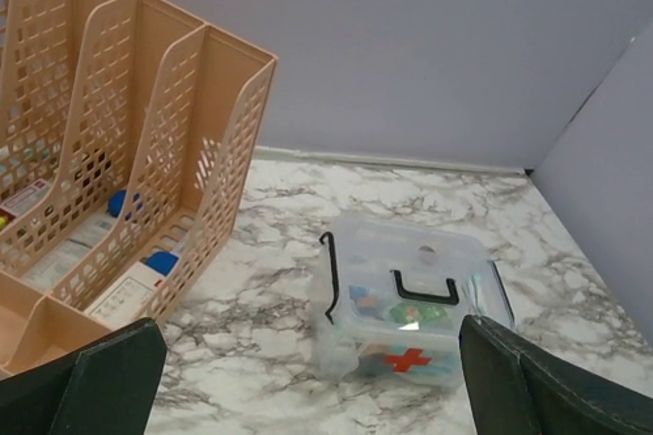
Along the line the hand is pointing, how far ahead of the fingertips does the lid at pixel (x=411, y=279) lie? That'd be 28.1 centimetres.
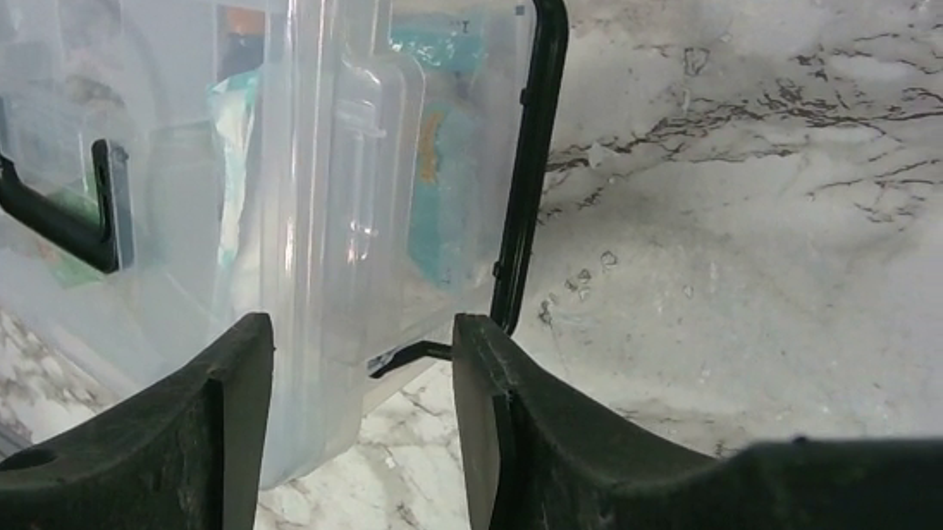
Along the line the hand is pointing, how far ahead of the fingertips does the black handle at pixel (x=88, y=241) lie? That'd be 4.4 centimetres.
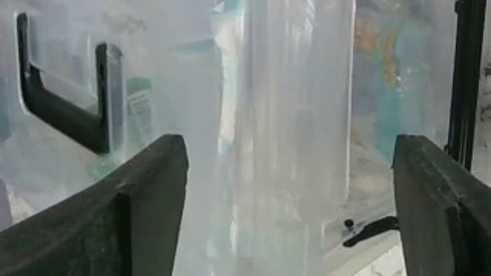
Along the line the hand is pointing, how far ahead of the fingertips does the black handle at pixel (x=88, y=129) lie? That'd be 5.0 centimetres.
